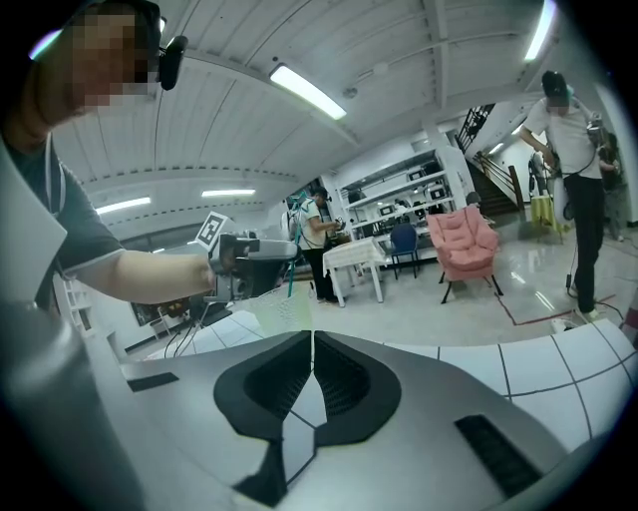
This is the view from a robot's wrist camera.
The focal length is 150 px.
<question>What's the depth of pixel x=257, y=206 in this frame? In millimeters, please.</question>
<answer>5082 millimeters</answer>
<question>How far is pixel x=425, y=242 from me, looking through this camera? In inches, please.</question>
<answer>113.8 inches</answer>
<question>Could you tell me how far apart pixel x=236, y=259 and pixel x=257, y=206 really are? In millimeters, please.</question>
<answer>5566 millimeters</answer>
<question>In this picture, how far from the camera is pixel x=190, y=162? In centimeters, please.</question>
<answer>188.9 centimeters</answer>
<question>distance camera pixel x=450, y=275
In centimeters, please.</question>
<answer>117.3 centimeters</answer>
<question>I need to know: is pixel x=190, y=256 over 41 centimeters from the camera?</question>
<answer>No</answer>
